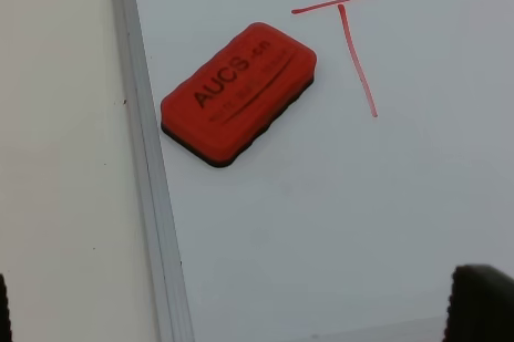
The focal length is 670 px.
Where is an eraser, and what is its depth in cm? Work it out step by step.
Position in the image: (242, 90)
Endpoints: (209, 61), (269, 123)
Apparent span = √((269 - 209)² + (123 - 61)²) = 86 px
Physical span ≈ 5.8 cm
Depth = focal length × physical span / apparent span = 670 × 5.8 / 86 = 45.2 cm
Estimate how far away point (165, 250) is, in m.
0.39
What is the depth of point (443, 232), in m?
0.40
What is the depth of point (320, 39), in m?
0.50
